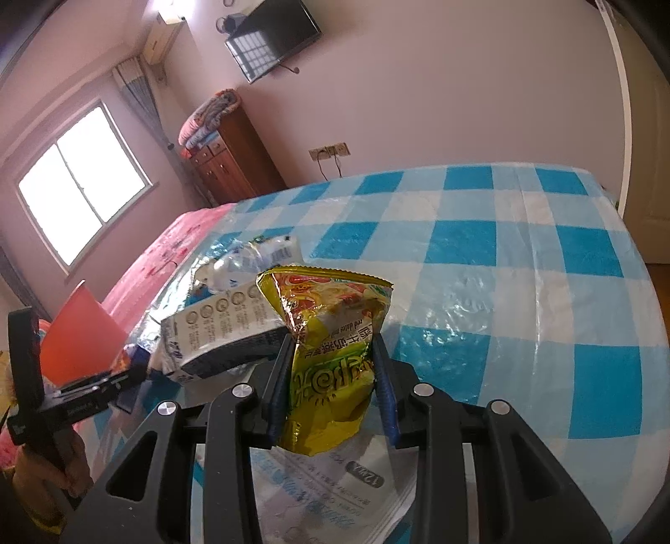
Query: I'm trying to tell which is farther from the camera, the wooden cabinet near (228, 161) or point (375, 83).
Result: the wooden cabinet near (228, 161)
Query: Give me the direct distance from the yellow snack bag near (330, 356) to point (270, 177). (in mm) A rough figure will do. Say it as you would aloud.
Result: two thousand one hundred ninety-four millimetres
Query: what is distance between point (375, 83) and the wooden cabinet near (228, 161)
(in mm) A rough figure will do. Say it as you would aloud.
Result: one thousand three hundred forty-seven millimetres
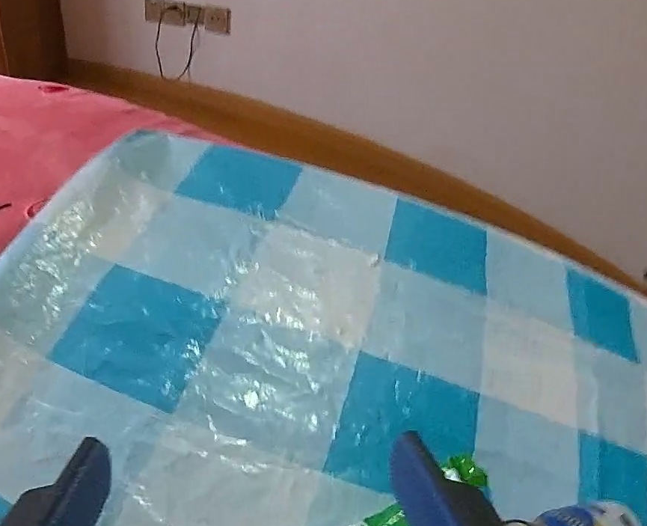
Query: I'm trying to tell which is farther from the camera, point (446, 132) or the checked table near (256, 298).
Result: point (446, 132)
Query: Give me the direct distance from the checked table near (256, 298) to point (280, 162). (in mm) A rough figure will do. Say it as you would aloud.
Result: one hundred four millimetres
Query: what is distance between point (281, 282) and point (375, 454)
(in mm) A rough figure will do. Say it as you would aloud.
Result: eighty-five millimetres
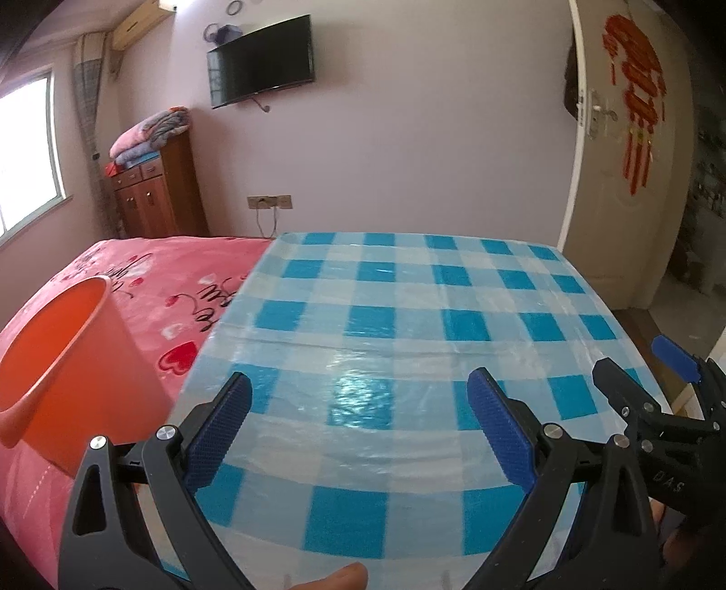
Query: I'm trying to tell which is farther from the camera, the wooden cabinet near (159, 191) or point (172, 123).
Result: the wooden cabinet near (159, 191)
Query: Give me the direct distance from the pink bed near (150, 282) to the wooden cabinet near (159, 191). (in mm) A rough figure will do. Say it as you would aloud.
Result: one thousand three hundred seventy-four millimetres
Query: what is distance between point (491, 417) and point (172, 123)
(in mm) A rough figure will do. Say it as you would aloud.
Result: two thousand one hundred thirty millimetres
